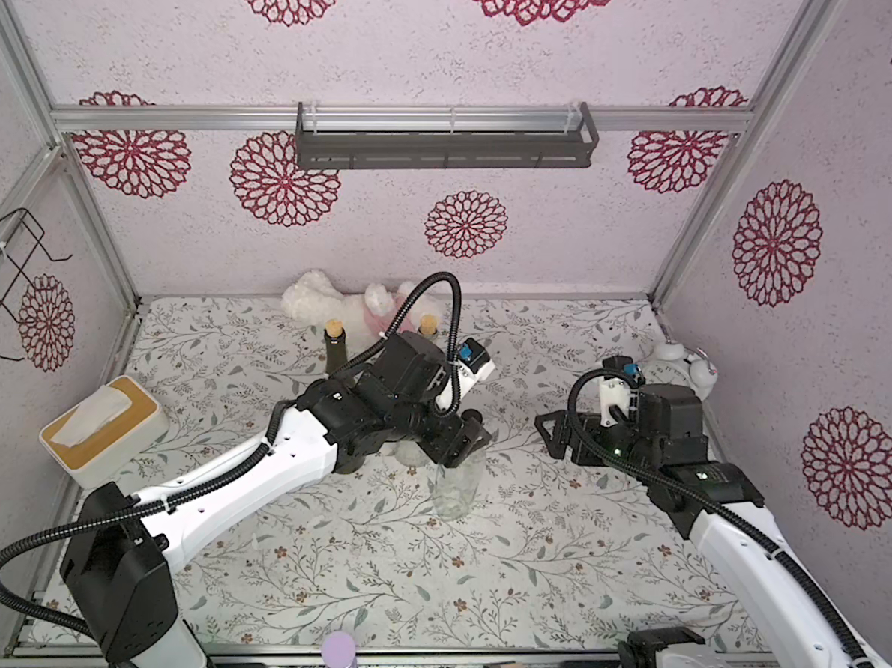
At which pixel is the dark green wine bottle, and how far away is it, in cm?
(336, 345), 74.4 cm
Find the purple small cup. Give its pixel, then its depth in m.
(339, 648), 0.706 m
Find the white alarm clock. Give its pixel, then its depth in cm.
(694, 370), 96.3 cm
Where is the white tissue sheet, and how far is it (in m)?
(100, 407), 0.989 m
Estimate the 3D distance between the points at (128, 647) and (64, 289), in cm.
76.6
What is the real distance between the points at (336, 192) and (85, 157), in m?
0.462
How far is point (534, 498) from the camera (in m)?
0.942
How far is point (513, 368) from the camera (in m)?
1.119
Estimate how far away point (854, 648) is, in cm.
42.7
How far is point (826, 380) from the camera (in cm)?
83.7
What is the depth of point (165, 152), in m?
1.008
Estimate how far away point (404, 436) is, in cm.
64.4
